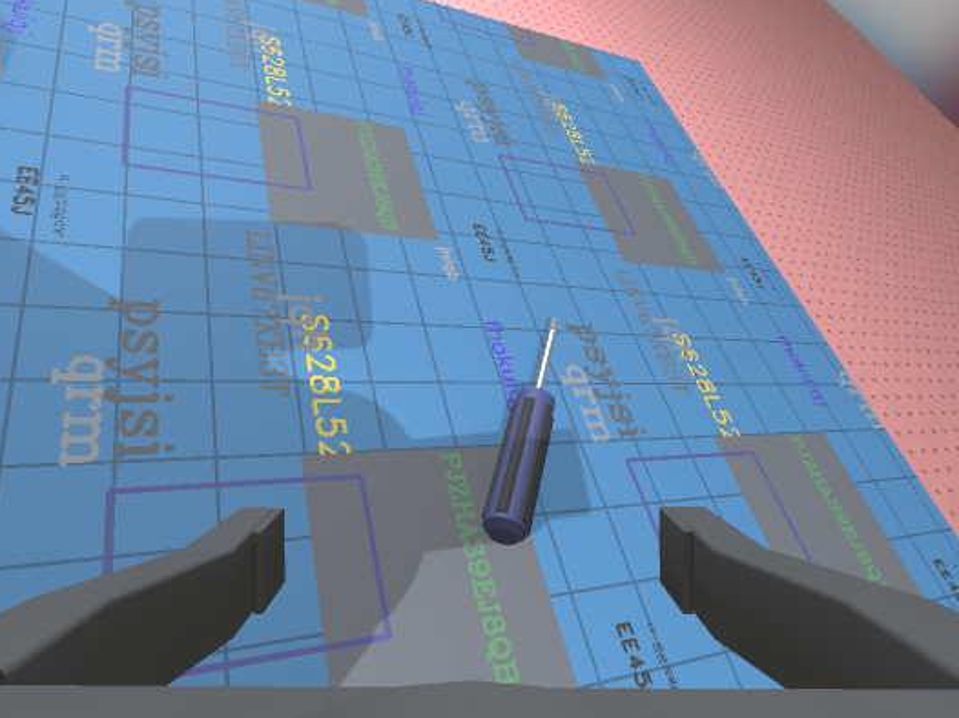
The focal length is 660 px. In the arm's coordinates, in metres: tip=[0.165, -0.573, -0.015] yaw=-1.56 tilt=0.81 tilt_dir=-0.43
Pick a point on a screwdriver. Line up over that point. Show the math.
Screwdriver: pixel (522, 460)
Where the gripper would land if it went straight down: (376, 628)
Offset right in the image ~ 0.050 m
Offset up in the image ~ 0.064 m
Image right, in the arm's axes = (cos(yaw), sin(yaw)) = (cos(-1.56), sin(-1.56)) = (0.011, -1.000)
Image up, in the arm's axes = (-sin(yaw), cos(yaw)) = (1.000, 0.011)
Move = offset right * image right + offset up * image up = 0.050 * (0.011, -1.000) + 0.064 * (1.000, 0.011) = (0.065, -0.049) m
Goal = tip + move = (0.165, -0.573) + (0.065, -0.049) = (0.230, -0.622) m
Length of the move = sqrt(0.065**2 + (-0.049)**2) = 0.081 m
Lined up to begin with (within 0.02 m)? 0.081 >= 0.02, so no
